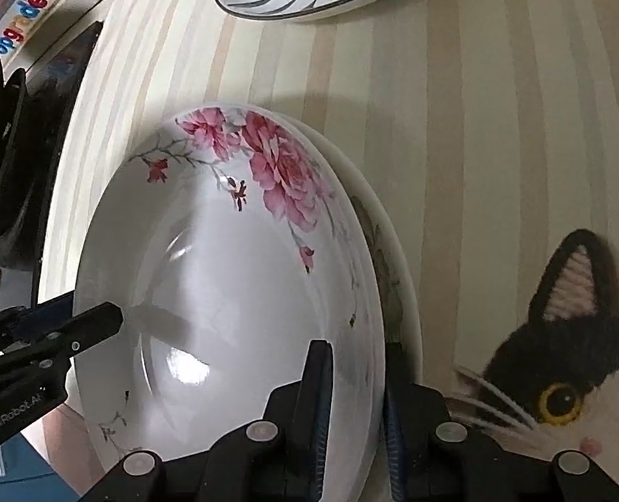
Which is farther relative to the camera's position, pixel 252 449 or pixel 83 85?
pixel 83 85

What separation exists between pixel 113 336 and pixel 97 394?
35mm

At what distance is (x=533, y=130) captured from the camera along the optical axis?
137 millimetres

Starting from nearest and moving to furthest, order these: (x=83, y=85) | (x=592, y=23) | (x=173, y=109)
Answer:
(x=592, y=23)
(x=173, y=109)
(x=83, y=85)

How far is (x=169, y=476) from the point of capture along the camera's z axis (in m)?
0.069

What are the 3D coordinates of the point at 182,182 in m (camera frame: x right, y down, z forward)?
(-0.062, -0.033, 0.187)

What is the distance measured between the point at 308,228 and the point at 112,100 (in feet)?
0.882

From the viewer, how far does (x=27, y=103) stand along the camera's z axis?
1.256ft

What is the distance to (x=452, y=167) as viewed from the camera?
15.3 cm

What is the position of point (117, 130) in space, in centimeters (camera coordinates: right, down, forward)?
(-15.9, -9.7, 29.3)

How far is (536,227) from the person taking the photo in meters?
0.133

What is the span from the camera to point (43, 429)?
0.333 metres

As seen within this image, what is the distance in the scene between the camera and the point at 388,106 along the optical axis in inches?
6.73

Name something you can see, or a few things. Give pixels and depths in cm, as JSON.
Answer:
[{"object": "cat-face mat", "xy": [604, 368], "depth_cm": 11.3}]

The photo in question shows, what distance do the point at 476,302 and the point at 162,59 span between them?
280 millimetres

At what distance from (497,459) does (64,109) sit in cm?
47.5

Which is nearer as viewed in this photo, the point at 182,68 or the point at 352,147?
the point at 352,147

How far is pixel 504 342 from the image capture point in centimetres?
13.5
